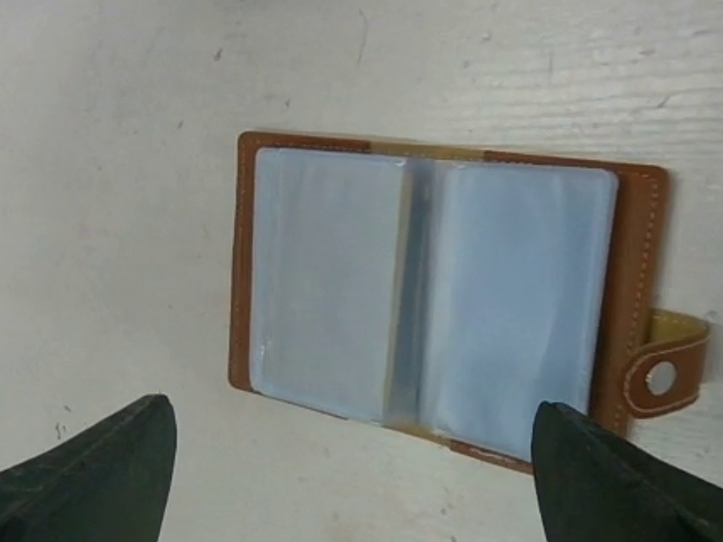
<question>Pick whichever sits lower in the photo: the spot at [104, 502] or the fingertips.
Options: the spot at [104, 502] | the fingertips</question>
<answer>the spot at [104, 502]</answer>
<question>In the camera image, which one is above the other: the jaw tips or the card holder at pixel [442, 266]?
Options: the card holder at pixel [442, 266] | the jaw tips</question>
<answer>the card holder at pixel [442, 266]</answer>
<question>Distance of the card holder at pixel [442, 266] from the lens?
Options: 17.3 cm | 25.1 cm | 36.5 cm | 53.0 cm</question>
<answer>25.1 cm</answer>
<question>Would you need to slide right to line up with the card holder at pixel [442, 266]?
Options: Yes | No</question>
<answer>Yes</answer>
